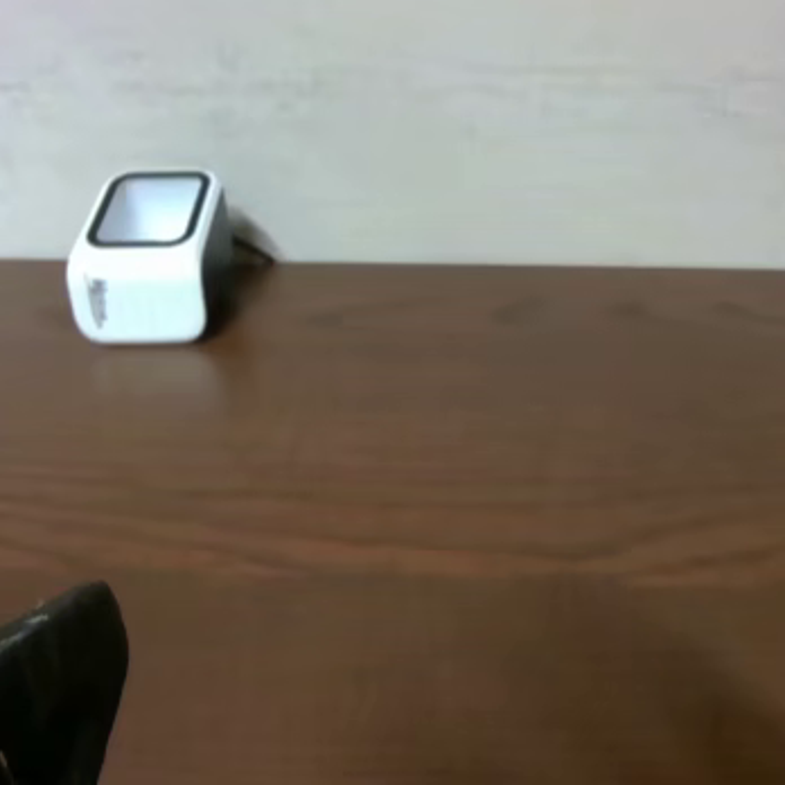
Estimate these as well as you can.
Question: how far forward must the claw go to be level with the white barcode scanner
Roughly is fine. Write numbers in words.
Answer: Thirty-eight centimetres.

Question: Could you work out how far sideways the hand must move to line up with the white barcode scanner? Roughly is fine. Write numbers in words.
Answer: Left by twenty-one centimetres.

